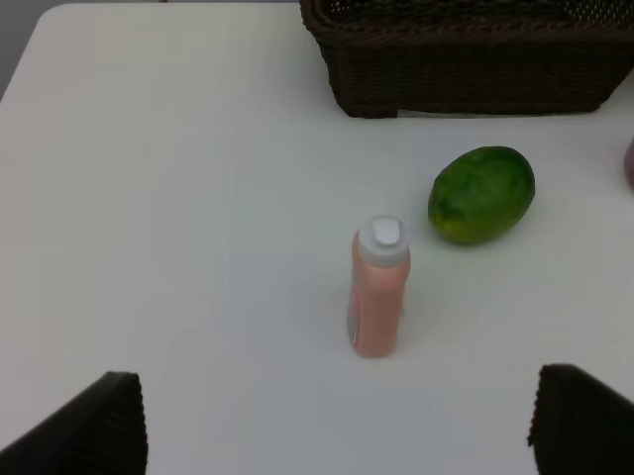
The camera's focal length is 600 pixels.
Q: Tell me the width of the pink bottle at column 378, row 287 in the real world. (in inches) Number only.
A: 1.2
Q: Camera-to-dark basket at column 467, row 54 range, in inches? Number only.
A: 18.6
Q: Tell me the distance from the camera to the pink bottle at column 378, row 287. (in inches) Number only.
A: 13.0
